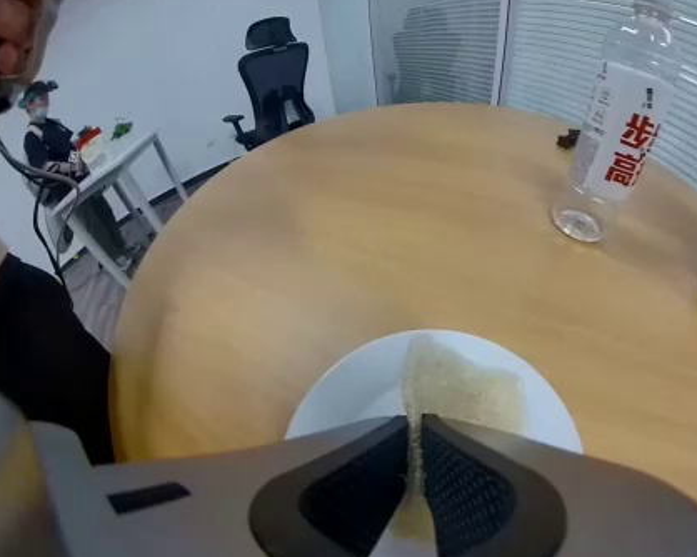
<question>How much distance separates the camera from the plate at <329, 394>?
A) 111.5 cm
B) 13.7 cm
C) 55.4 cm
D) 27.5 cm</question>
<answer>B</answer>
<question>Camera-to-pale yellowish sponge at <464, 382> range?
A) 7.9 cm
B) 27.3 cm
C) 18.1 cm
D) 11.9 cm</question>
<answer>D</answer>
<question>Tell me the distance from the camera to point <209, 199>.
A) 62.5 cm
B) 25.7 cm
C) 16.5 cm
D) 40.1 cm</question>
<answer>D</answer>
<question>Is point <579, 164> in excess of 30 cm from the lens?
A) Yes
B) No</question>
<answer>B</answer>
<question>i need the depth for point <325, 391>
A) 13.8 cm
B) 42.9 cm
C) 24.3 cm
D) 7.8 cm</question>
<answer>A</answer>
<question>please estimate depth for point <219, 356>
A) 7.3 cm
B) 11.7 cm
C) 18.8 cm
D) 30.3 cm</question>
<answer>C</answer>
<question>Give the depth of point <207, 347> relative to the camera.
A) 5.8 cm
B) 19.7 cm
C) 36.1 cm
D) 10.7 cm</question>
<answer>B</answer>
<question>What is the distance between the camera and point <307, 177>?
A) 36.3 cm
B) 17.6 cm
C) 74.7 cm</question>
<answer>A</answer>
